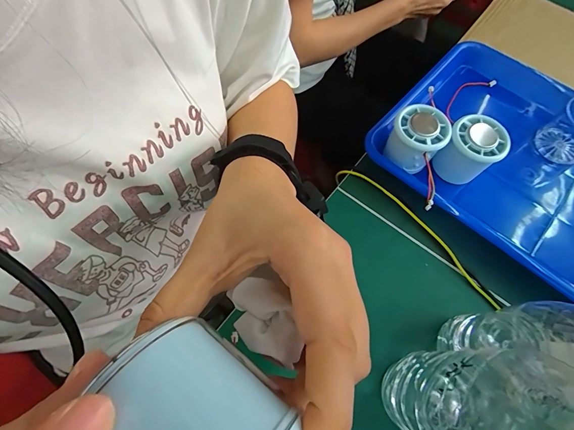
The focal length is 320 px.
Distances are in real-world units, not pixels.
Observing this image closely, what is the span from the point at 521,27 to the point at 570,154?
31.4 cm

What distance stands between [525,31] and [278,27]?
0.546 m

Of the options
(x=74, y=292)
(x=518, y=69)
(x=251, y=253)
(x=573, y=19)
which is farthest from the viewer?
(x=573, y=19)

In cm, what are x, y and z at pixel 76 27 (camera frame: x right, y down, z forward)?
(-9.9, -8.9, 15.1)

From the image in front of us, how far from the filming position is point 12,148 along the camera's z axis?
0.483 feet

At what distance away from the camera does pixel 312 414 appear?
95mm

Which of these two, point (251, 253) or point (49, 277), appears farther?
point (49, 277)

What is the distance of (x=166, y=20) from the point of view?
0.586ft

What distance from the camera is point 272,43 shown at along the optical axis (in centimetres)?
24.4

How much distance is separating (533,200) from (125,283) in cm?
41.8

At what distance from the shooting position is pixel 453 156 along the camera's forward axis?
0.328 metres

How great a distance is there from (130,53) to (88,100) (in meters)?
0.034

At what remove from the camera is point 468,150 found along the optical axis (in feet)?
1.030

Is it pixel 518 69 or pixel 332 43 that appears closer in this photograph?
pixel 518 69

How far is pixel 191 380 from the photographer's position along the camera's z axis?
100 millimetres

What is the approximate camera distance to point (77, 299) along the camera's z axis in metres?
0.220

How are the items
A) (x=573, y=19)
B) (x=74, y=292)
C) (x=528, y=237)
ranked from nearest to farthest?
1. (x=74, y=292)
2. (x=528, y=237)
3. (x=573, y=19)

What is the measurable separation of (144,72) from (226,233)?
0.369 ft

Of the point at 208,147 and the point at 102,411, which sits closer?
the point at 102,411

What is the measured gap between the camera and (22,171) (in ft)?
0.525

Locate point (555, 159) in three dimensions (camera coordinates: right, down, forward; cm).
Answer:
(31.3, -6.5, 37.4)

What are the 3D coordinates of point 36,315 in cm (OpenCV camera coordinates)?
(-15.8, 6.4, 20.2)

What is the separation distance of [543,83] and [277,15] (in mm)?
365
